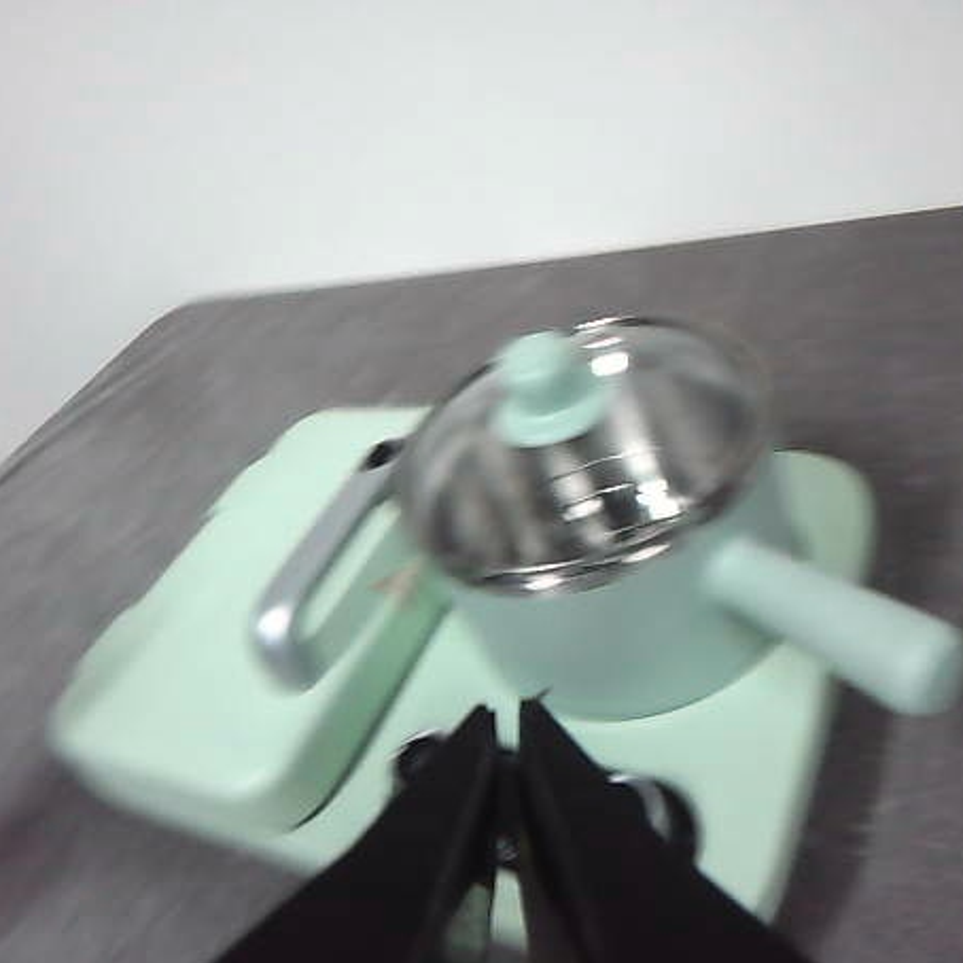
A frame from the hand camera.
**Question:** Tell which is farther away: the lid at x=605, y=435 or the small mint-green cylindrical steamer pot at x=624, y=563.
[1] the lid [2] the small mint-green cylindrical steamer pot
**Answer:** [1]

**Question:** From the image, estimate how long the lid at x=605, y=435 really is.
[1] 9.4 centimetres [2] 39.9 centimetres [3] 24.6 centimetres [4] 15.2 centimetres
**Answer:** [4]

